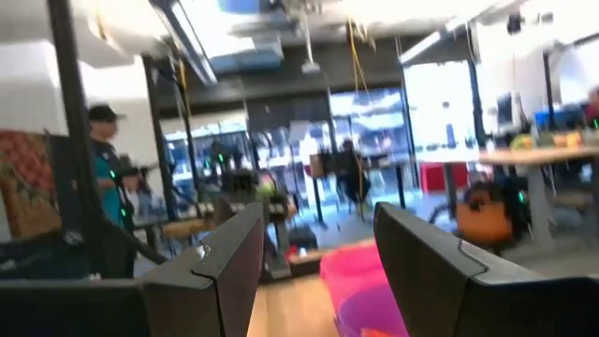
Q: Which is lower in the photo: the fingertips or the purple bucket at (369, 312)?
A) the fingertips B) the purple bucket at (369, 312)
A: B
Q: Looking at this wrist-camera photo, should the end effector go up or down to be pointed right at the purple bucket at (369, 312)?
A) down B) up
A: A
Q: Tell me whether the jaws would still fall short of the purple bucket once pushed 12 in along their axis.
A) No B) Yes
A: A
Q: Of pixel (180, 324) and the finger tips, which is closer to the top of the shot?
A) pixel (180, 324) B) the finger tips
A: B
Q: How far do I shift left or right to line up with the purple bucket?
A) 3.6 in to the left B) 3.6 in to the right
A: B
